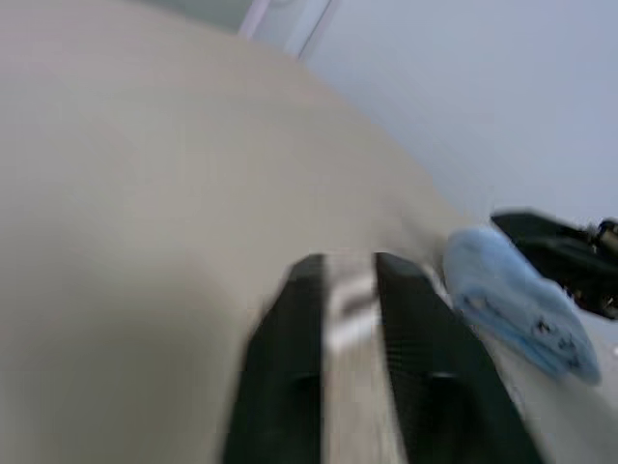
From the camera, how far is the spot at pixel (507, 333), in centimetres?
I'd estimate 34.7 cm.
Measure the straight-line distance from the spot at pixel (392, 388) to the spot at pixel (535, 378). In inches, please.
About 13.9 in.
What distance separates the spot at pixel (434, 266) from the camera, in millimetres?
I'd say 388 mm.
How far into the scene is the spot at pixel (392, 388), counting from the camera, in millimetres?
Approximately 72 mm.
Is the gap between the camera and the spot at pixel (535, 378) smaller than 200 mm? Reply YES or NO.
NO
